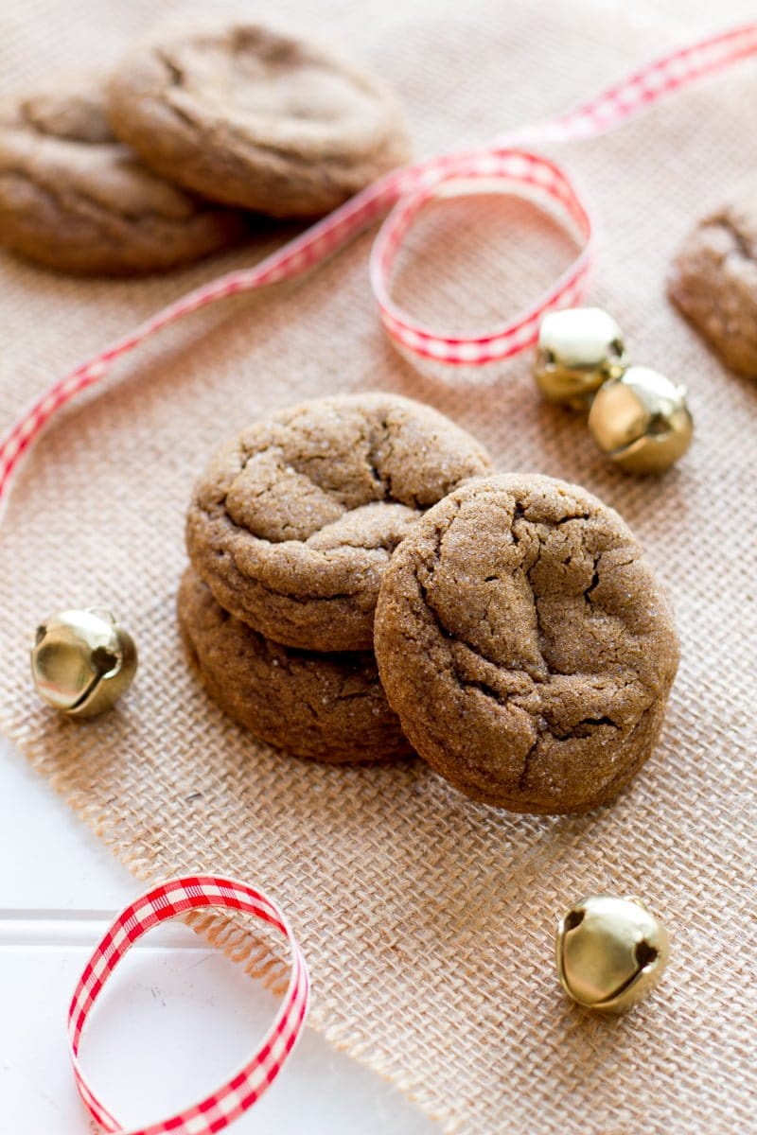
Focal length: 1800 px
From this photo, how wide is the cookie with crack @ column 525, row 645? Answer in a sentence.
The span of the cookie with crack @ column 525, row 645 from edge to edge is 6.8 centimeters.
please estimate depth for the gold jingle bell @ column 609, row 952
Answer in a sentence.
The z-distance from the camera to the gold jingle bell @ column 609, row 952 is 34.2 centimeters.
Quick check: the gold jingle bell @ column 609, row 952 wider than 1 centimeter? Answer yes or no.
Yes.
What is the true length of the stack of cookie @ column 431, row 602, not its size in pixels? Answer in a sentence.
Along its longest axis, the stack of cookie @ column 431, row 602 measures 10.4 centimeters.
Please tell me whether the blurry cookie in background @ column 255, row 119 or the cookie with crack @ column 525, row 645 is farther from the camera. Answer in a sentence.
Given the blurry cookie in background @ column 255, row 119 and the cookie with crack @ column 525, row 645, the farther one from the lens is the blurry cookie in background.
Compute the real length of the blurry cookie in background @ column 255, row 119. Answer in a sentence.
The overall length of the blurry cookie in background @ column 255, row 119 works out to 7.8 centimeters.
